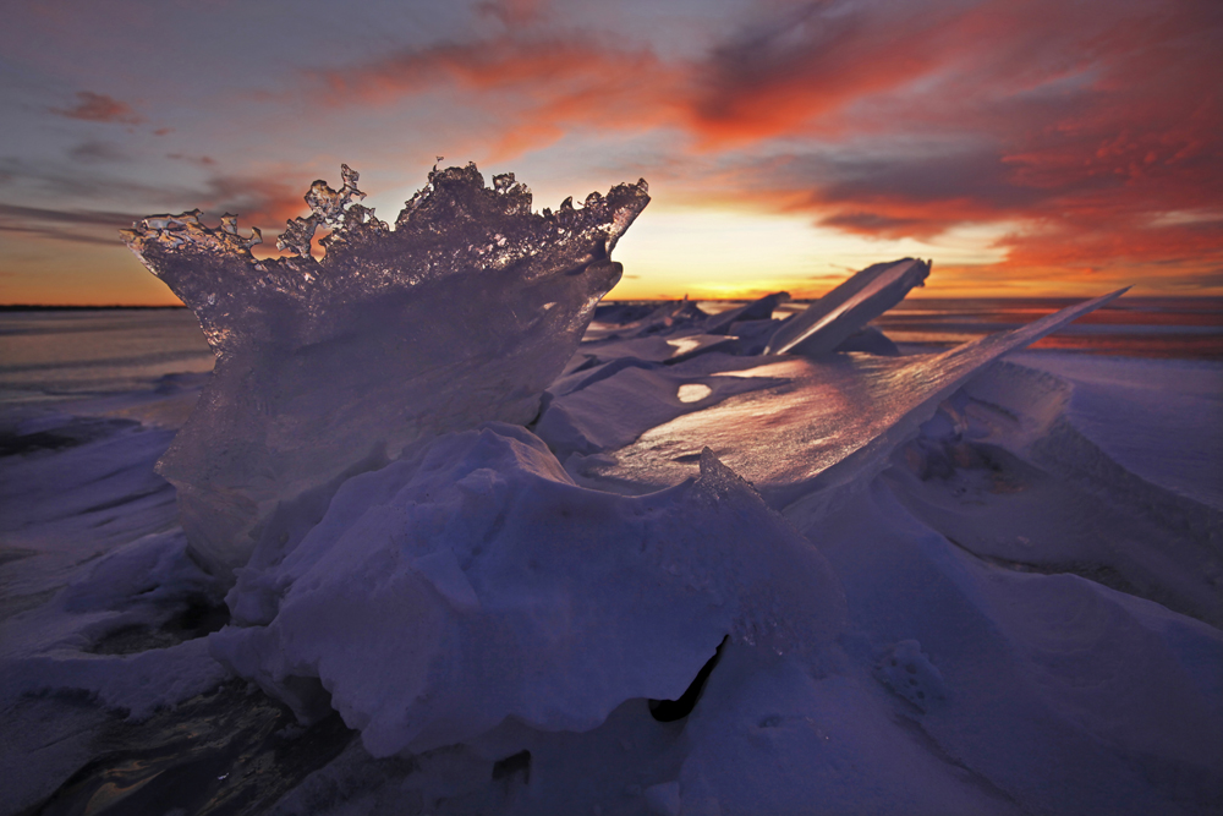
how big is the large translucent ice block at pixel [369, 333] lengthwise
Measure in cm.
82.0 cm
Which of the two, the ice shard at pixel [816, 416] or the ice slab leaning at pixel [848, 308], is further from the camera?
the ice slab leaning
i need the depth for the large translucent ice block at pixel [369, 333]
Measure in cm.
90.1 cm
